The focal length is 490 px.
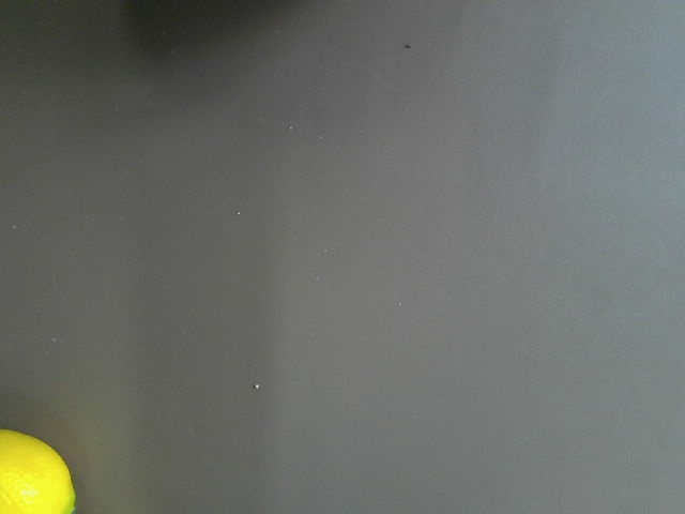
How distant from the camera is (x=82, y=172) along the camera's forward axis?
1.029 ft

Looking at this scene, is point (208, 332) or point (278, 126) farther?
point (208, 332)

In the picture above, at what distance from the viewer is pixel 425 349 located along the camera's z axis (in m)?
0.33

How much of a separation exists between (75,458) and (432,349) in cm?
25.9

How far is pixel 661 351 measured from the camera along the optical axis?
1.057ft

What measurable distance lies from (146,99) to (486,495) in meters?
0.34

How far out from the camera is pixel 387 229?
315 mm

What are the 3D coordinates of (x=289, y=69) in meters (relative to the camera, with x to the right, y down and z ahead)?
(-0.033, -0.113, 0.301)

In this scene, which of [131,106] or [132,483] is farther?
[132,483]

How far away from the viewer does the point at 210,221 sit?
0.32 meters

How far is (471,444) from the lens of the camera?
33.6 cm

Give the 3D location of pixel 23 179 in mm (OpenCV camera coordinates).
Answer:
(-205, -49, 315)

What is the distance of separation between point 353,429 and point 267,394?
0.06 m

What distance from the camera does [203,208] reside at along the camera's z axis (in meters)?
0.32

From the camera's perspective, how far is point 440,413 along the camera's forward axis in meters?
0.33

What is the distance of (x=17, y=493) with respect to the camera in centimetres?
29.5

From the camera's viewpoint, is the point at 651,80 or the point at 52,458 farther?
the point at 52,458

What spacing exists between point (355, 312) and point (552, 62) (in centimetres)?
19.5

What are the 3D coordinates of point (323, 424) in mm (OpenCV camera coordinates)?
(-14, 115, 336)

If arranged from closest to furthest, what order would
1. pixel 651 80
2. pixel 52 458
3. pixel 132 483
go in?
pixel 651 80 < pixel 52 458 < pixel 132 483

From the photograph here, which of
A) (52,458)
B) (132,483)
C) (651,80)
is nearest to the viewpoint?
(651,80)

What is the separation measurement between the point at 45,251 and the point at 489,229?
0.29 meters

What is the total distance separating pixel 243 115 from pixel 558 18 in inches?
7.76
